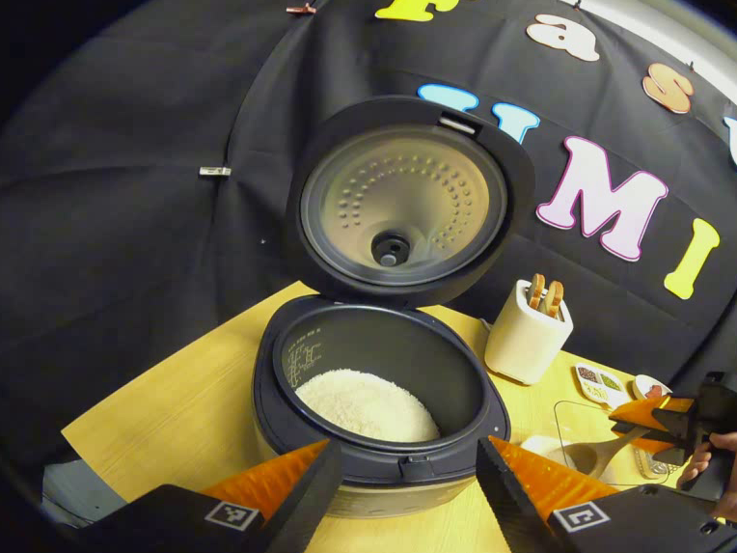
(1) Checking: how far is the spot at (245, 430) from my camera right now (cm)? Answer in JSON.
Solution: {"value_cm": 30.2}
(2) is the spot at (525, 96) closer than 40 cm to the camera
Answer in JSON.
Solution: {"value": false}
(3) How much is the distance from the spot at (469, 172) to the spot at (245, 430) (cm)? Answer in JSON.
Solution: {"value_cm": 39.8}
